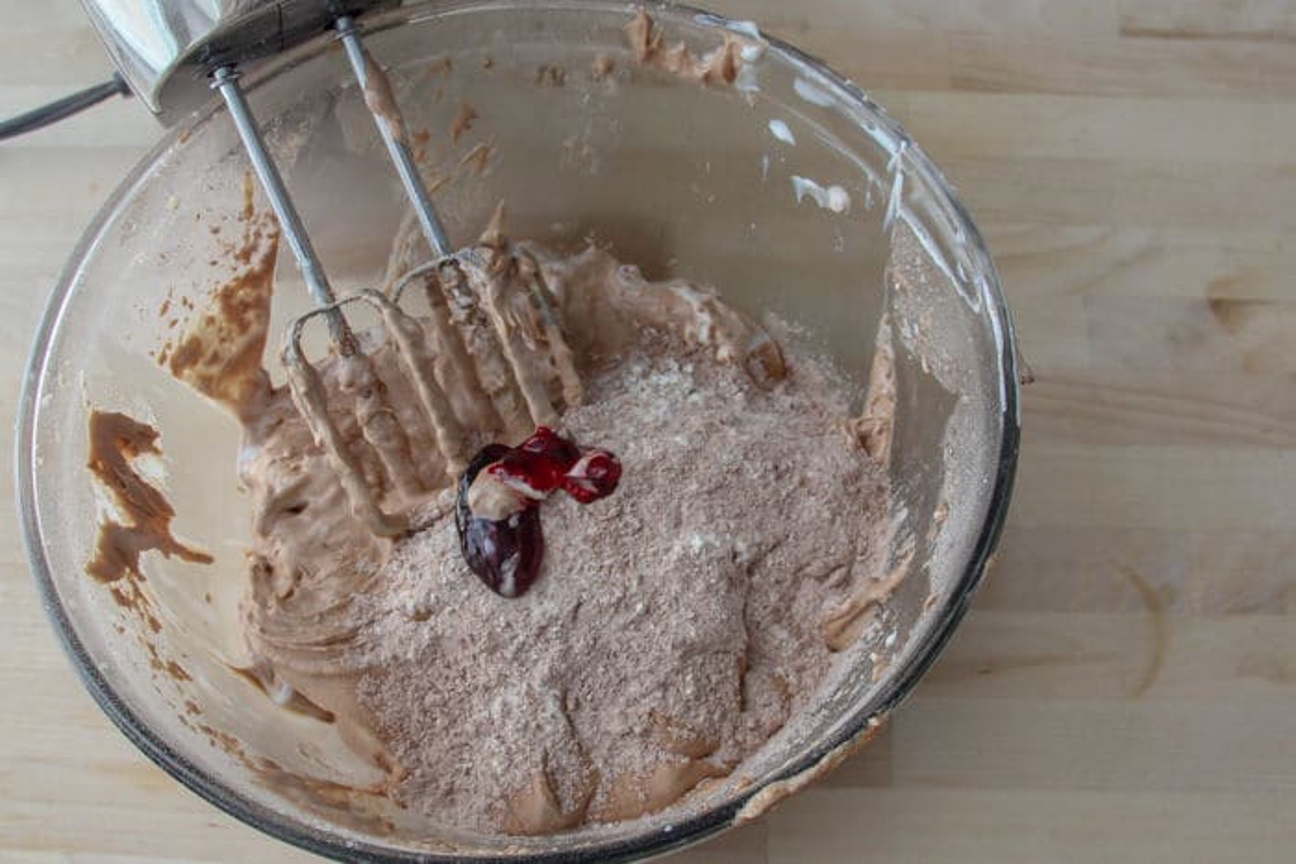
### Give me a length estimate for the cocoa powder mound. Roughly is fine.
around 163 mm

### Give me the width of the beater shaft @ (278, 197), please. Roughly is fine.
I'd estimate 5 mm.

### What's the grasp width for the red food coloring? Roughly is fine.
I'd put it at 28 mm.

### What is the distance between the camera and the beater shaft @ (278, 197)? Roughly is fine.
That's 496 mm.

